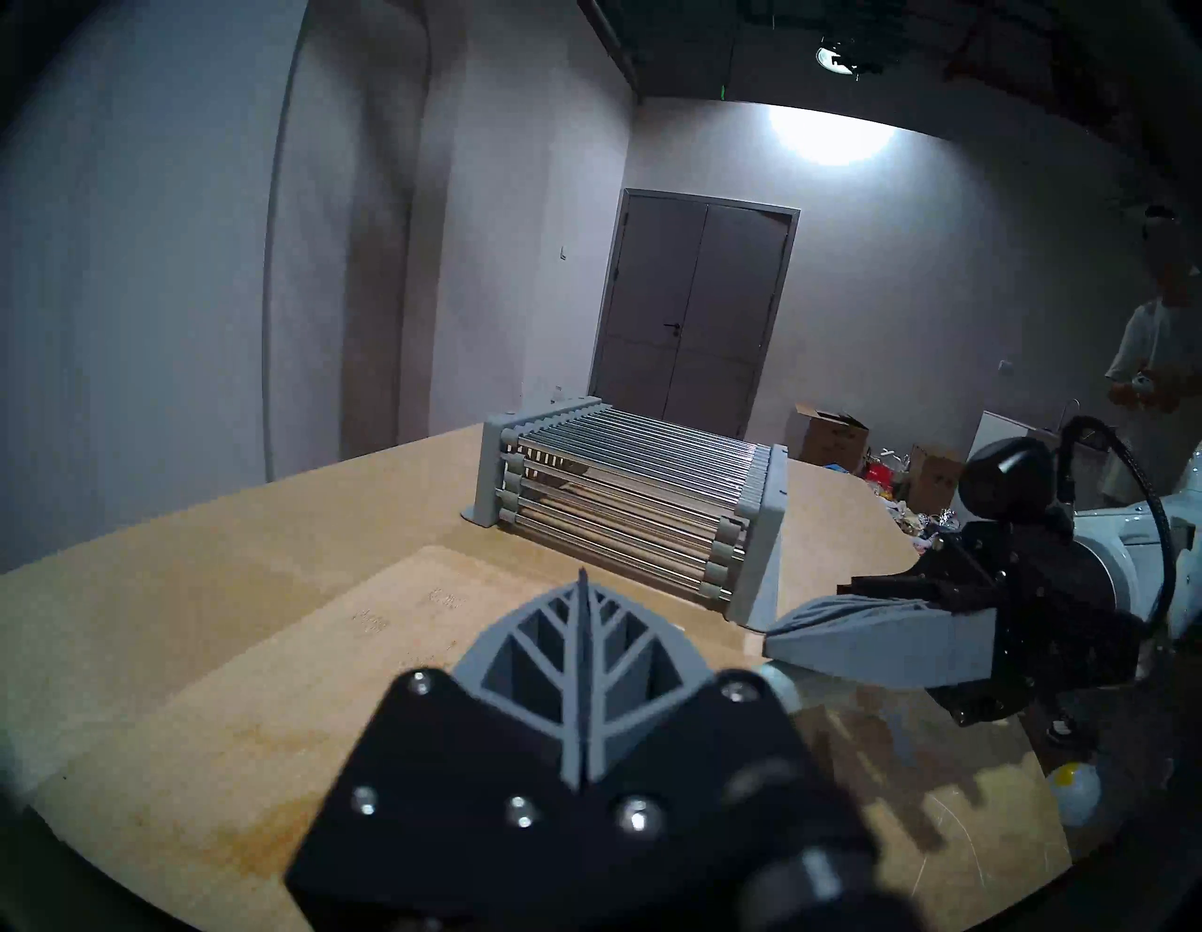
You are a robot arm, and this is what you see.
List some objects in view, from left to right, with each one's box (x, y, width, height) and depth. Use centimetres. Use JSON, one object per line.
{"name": "gray double door", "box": [592, 195, 199, 241], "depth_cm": 417.1}
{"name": "ceiling light", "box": [769, 106, 126, 60], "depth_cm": 347.1}
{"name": "cardboard box", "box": [786, 404, 83, 70], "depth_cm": 331.2}
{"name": "cardboard box", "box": [906, 444, 58, 71], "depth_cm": 303.7}

